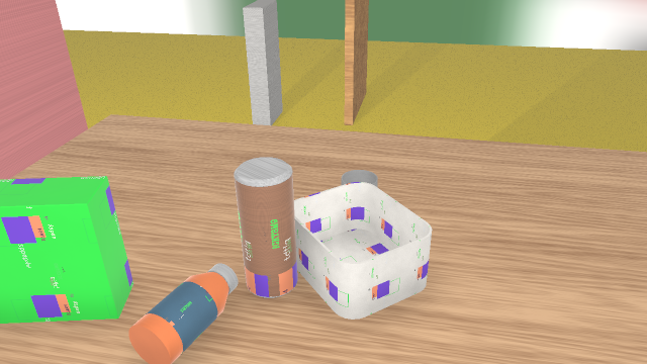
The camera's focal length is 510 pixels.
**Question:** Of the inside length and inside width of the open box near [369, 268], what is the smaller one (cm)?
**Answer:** About 10.3 centimeters

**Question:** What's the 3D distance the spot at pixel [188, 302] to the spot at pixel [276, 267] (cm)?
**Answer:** About 8.8 centimeters

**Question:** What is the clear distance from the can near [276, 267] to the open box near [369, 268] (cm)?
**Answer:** About 0.6 centimeters

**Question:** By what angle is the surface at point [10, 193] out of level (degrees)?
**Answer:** About 0°

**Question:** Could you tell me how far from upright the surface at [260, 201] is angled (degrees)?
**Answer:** About 0°

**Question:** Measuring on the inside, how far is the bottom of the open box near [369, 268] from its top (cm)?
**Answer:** About 6.3 centimeters

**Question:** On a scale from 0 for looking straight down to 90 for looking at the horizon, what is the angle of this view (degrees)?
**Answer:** About 61°

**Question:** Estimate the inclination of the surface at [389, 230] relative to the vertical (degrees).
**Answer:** About 0°

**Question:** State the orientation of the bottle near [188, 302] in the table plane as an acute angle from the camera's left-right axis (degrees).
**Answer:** About 62°

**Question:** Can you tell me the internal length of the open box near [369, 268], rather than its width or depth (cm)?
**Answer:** About 12.4 centimeters

